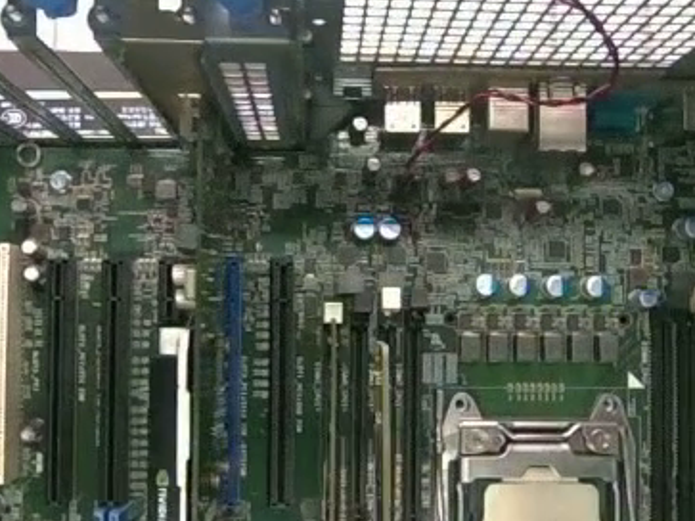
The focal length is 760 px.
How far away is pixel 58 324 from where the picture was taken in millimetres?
274

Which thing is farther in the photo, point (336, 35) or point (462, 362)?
point (462, 362)

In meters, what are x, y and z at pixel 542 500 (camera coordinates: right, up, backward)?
(0.072, -0.088, -0.275)

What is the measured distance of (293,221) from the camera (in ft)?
0.946

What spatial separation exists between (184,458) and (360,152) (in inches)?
5.35

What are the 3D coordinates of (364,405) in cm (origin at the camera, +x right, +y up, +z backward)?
(0.6, -5.4, -28.1)

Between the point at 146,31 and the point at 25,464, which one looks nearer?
the point at 146,31

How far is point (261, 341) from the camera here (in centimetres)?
28.3

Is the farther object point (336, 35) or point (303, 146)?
point (303, 146)

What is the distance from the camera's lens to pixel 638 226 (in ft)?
0.961

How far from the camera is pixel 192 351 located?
0.216 m

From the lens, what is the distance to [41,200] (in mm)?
285

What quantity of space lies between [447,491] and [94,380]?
0.452 feet

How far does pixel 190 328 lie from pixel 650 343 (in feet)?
0.576

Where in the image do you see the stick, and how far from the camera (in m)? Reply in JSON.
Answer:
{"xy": [380, 437], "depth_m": 0.278}

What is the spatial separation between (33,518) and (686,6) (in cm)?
27.4

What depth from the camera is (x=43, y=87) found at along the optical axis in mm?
221

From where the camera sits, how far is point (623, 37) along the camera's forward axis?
0.762 feet
